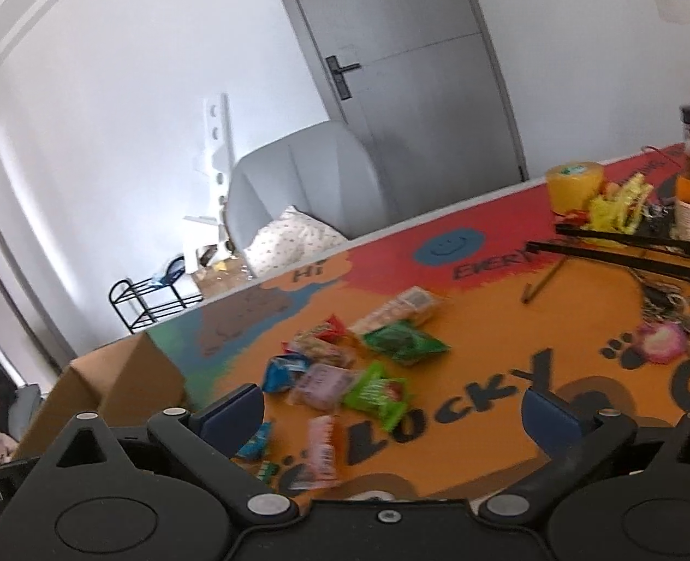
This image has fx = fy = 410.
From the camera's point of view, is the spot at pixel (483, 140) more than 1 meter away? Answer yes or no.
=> Yes.
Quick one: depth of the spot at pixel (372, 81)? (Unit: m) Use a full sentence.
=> The distance between the lens and the spot at pixel (372, 81) is 1.84 meters.
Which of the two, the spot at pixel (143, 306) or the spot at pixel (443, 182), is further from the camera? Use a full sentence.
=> Between the spot at pixel (143, 306) and the spot at pixel (443, 182), the more distant from the lens is the spot at pixel (143, 306).
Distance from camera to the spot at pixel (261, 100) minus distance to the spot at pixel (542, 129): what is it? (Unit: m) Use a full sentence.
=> The front-to-back separation from the spot at pixel (542, 129) back to the spot at pixel (261, 100) is 0.38 meters.
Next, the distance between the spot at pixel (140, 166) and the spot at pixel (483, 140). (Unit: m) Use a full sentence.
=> A straight line from the spot at pixel (140, 166) to the spot at pixel (483, 140) would be 1.91 meters long.
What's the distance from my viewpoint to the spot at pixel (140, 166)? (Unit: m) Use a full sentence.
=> Seen from the camera, the spot at pixel (140, 166) lies at a depth of 2.09 meters.
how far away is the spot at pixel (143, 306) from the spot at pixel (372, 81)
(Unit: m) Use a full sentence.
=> The spot at pixel (372, 81) and the spot at pixel (143, 306) are 1.95 meters apart.
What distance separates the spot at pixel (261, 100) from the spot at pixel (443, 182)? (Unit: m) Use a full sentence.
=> As the crow flies, the spot at pixel (261, 100) to the spot at pixel (443, 182) is 1.05 meters.
